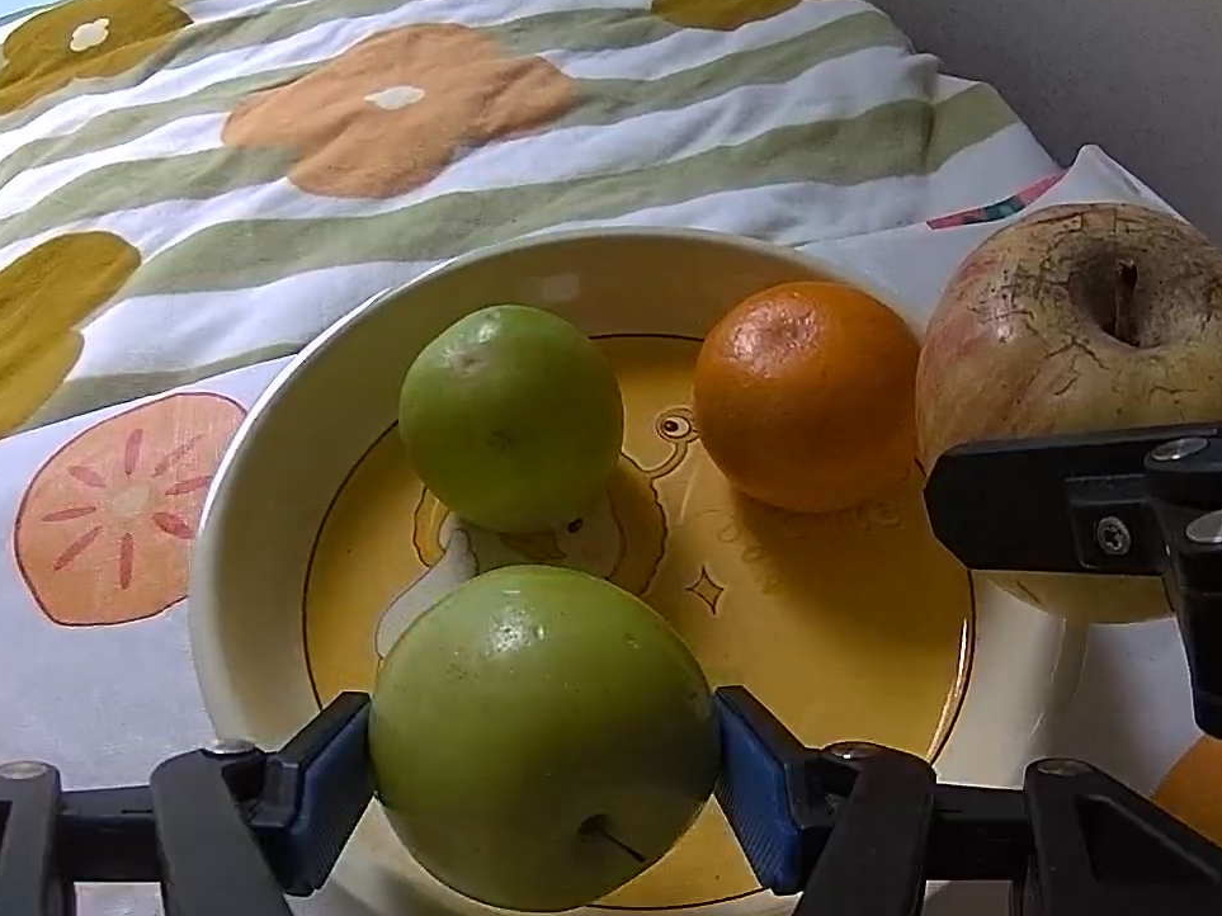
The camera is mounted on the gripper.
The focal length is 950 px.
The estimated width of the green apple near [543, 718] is 5 cm.
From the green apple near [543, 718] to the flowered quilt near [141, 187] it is 71 cm.
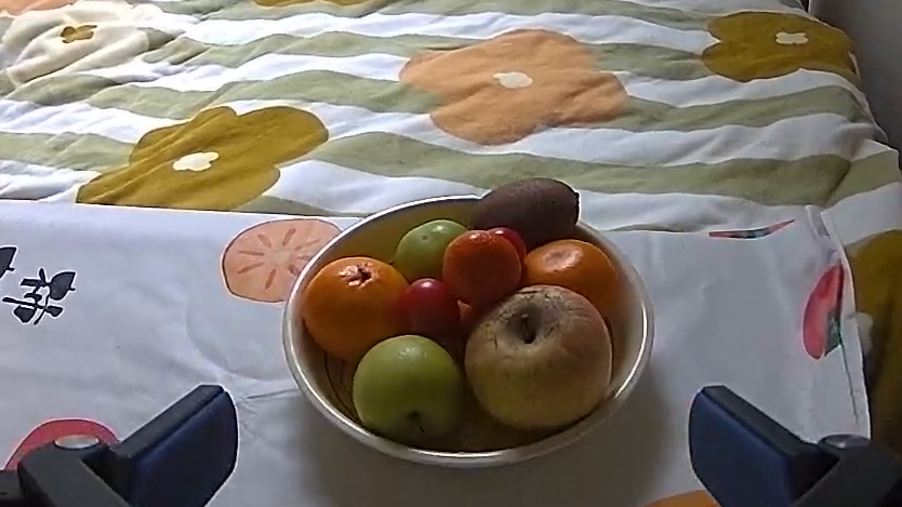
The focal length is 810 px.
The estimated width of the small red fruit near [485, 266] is 4 cm.
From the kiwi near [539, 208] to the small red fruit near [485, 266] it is 7 cm.
